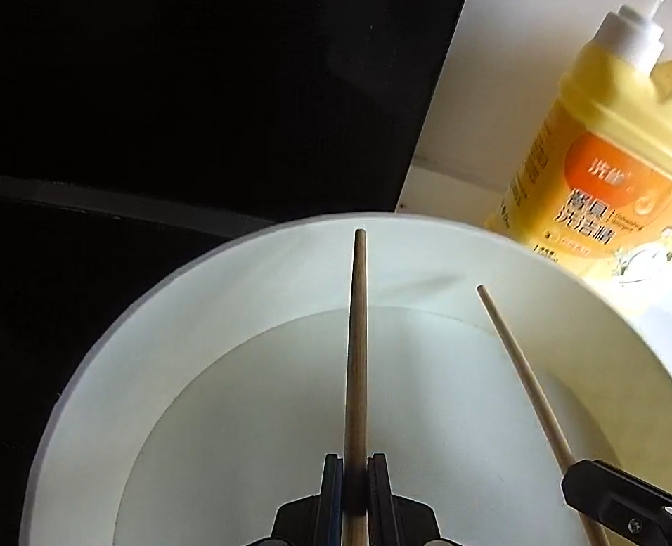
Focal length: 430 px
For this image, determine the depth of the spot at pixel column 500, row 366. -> 21.7 centimeters.
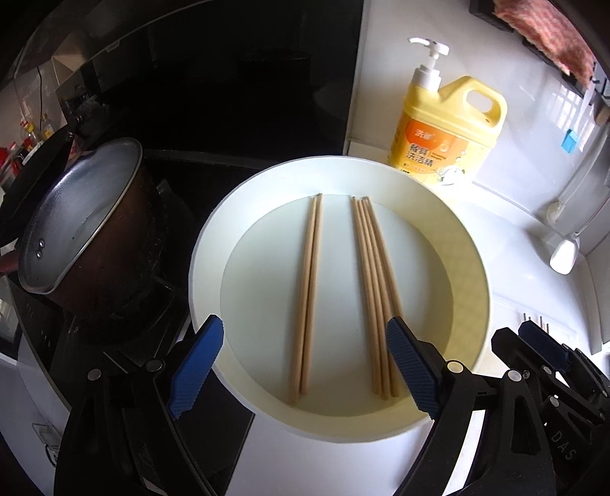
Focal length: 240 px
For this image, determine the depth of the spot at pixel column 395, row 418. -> 14.2 centimeters.
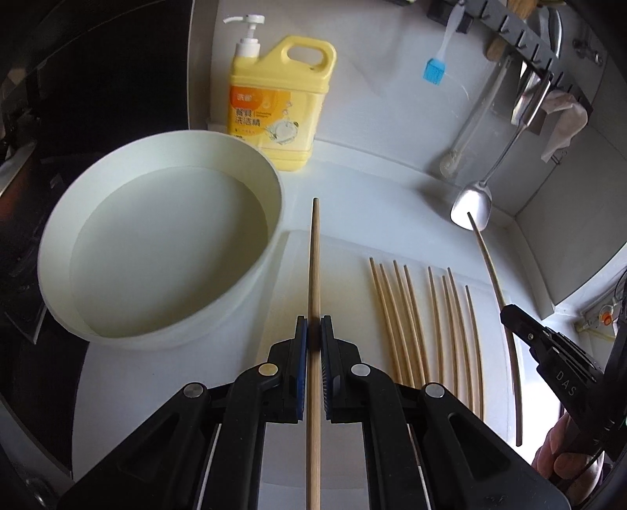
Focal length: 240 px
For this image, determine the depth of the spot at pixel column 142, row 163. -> 26.2 centimeters.
